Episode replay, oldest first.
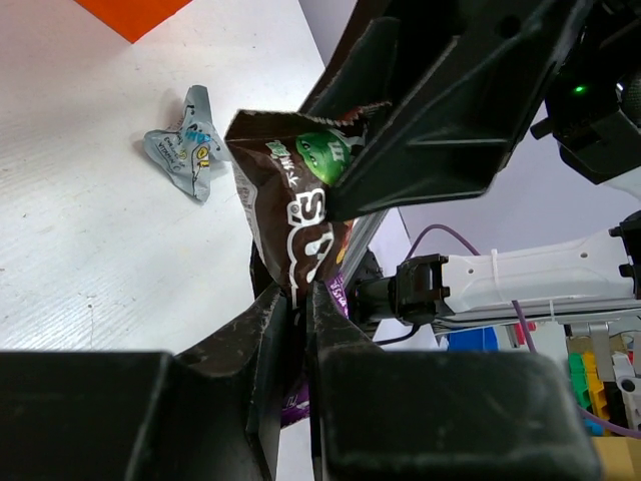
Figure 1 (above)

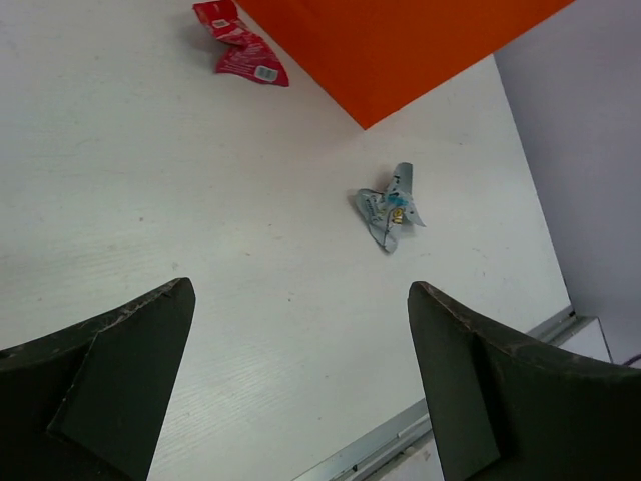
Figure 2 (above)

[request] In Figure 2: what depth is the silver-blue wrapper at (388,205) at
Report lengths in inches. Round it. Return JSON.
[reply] {"estimate_in": 18}
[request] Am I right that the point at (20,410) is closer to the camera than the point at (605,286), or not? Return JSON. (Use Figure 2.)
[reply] {"estimate": true}
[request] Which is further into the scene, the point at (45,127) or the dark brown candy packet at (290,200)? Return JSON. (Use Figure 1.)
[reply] {"estimate": "point at (45,127)"}
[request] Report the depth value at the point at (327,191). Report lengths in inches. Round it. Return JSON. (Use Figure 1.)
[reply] {"estimate_in": 5}
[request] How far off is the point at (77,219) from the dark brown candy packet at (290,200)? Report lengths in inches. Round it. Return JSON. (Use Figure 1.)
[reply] {"estimate_in": 9}
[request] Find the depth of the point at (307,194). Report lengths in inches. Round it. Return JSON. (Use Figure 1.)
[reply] {"estimate_in": 5}
